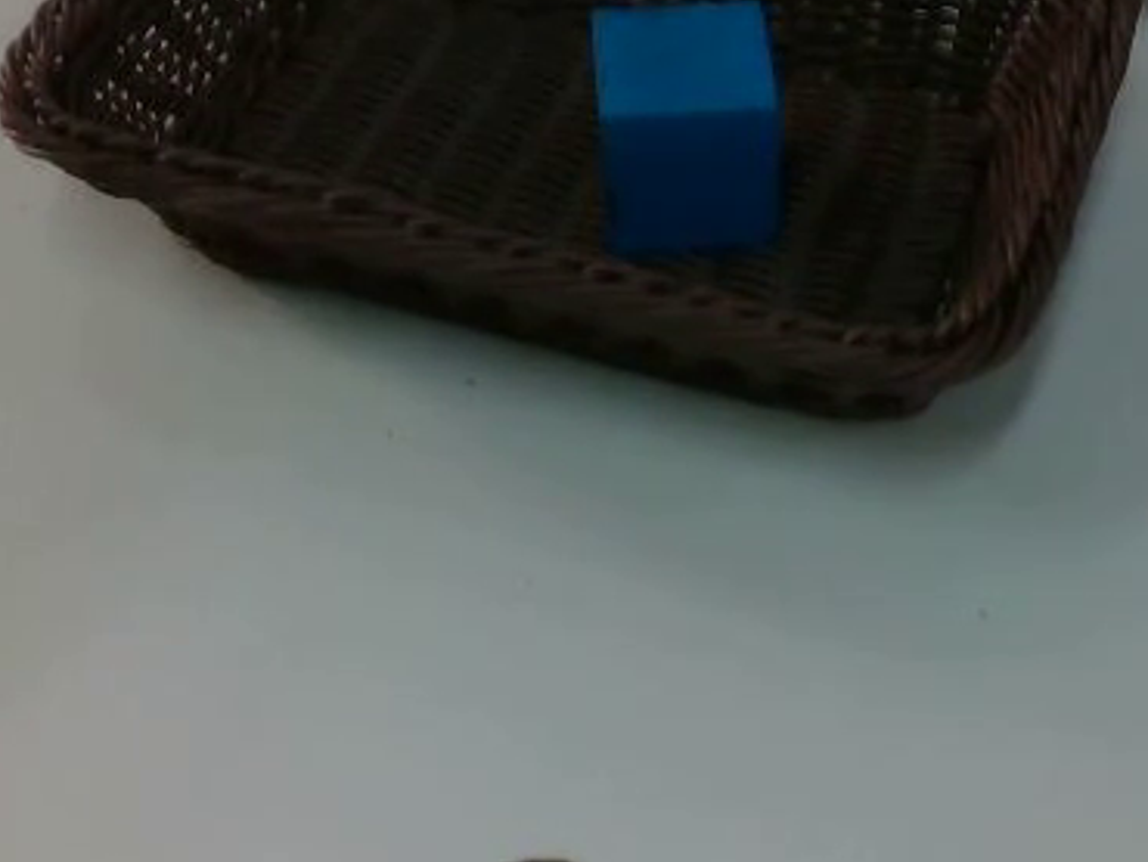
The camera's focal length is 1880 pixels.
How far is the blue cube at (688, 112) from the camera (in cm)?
52.8
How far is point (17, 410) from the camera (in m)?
0.522
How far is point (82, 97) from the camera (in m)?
0.536
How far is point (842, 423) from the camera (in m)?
0.516
